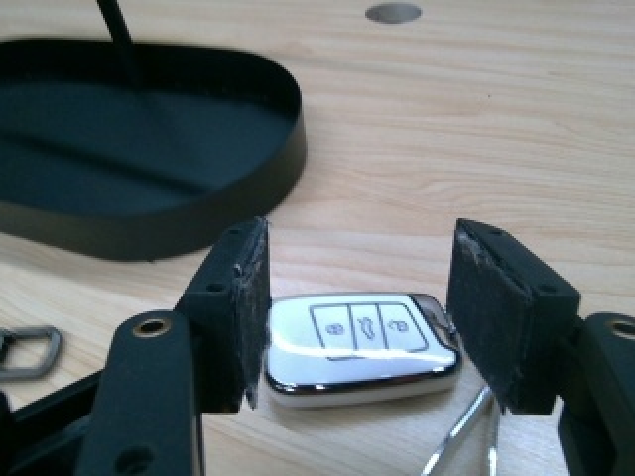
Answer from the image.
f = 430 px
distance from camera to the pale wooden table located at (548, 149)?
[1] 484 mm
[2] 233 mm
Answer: 2
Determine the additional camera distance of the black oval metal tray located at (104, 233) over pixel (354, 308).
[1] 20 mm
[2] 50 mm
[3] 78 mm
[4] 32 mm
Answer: 4
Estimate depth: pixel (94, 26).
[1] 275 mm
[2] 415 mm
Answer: 2
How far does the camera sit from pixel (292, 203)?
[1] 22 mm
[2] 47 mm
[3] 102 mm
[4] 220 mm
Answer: 4
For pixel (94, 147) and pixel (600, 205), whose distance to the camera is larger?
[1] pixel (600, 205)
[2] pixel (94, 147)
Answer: 2
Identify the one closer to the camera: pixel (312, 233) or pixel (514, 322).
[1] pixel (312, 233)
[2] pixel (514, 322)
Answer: 2
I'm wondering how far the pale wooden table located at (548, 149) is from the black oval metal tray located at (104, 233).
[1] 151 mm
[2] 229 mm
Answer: 2
